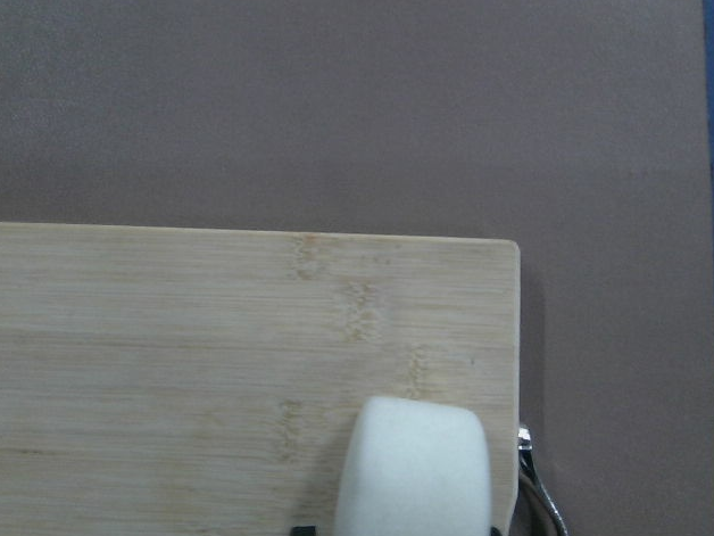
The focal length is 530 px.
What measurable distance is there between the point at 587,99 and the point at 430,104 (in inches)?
2.23

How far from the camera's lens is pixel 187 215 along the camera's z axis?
0.623 ft

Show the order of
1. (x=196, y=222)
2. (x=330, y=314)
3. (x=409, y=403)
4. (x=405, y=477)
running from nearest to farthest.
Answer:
(x=405, y=477), (x=409, y=403), (x=330, y=314), (x=196, y=222)

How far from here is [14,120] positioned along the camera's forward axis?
0.639 feet

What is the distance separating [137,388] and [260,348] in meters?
0.042

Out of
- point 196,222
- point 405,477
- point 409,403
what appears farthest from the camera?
point 196,222

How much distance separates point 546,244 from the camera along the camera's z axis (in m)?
0.186

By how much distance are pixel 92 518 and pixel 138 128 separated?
0.437 ft

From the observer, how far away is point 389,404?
14.7 centimetres

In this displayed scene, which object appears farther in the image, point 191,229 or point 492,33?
point 492,33

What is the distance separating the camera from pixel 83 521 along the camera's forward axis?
0.165 metres

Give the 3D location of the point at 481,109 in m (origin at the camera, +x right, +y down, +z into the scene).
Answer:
(0.045, -0.057, 0.192)

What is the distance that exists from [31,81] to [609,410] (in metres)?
0.239

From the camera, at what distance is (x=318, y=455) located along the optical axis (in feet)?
0.542

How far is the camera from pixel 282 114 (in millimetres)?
193

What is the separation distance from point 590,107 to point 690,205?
49 mm

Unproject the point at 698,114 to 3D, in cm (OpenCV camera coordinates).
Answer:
(12.3, -5.5, 19.0)

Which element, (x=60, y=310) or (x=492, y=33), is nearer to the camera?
(x=60, y=310)

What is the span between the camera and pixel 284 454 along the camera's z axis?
16.6cm

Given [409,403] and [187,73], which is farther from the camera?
[187,73]

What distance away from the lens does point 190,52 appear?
0.196 meters

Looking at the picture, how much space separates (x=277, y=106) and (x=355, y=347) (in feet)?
0.304

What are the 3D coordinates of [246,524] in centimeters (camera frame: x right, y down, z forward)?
(-3.5, 8.0, 16.4)
